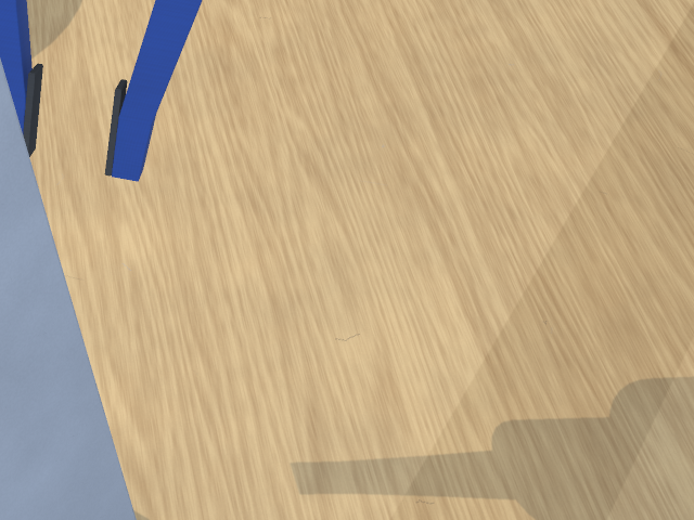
Operator: Check whether the point at <275, 111> lies at a greater depth than the point at <63, 491>. (Y/N)
Robot: Y
Operator: How far from the point at <9, 322> is the point at <479, 390>?
Robot: ~24.7cm
Operator: Which object has the greater depth, the point at <292, 499> or the point at <9, 322>?
Robot: the point at <292, 499>
Operator: What distance is there between the point at <66, 431> and the point at <275, 111>?
Robot: ~30.1cm
Operator: Quick one: depth of the point at <203, 61>?
Robot: ~65.5cm
Operator: Estimate the distance from the camera to the point at <479, 390>.
Robot: ~50.3cm
Operator: Tell me the distance from the viewpoint to the point at <66, 431>.
Robot: ~36.2cm
